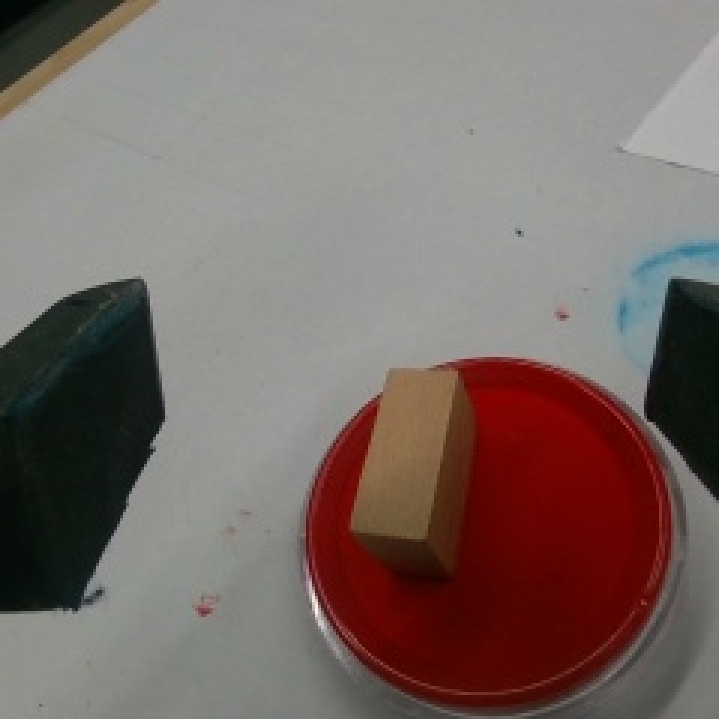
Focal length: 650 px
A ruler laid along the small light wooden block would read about 3.9 centimeters.
